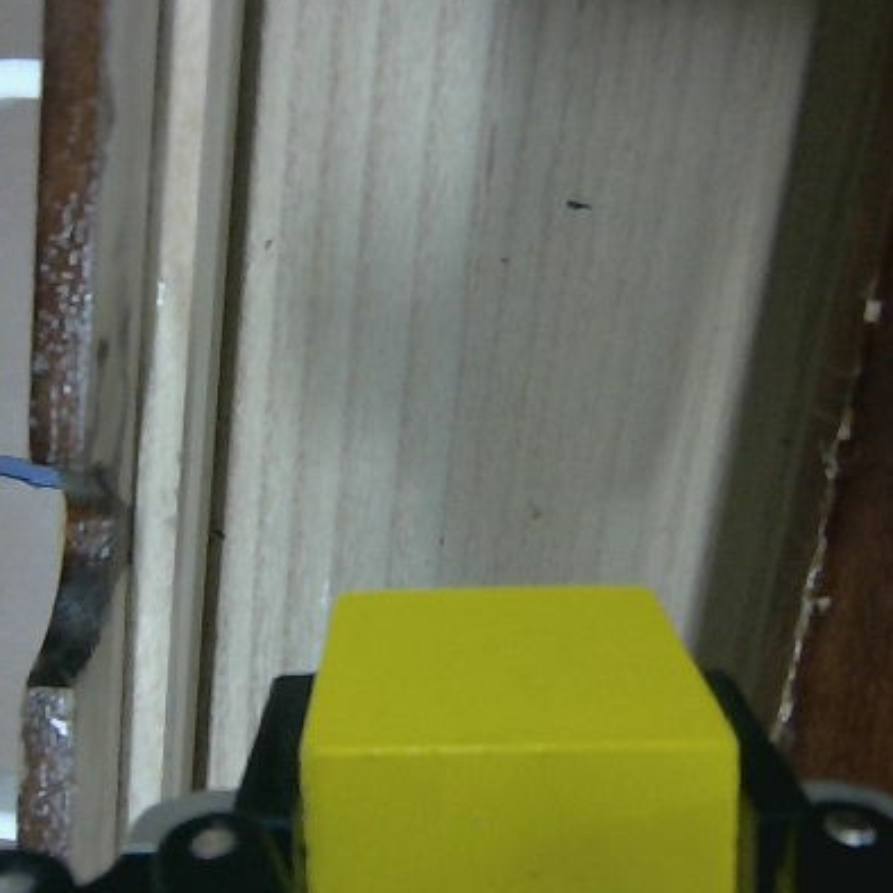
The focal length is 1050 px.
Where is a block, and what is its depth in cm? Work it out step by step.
Position in the image: (508, 740)
Edge pixels: (302, 740), (733, 740)
Size in the image = 733 - 302 = 431 px
True size: about 4.9 cm
Distance = focal length * true size / size in the image = 1050 * 4.9 / 431 = 11.9 cm
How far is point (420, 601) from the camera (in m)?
0.16
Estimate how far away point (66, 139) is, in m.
0.16
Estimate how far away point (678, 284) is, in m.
0.24
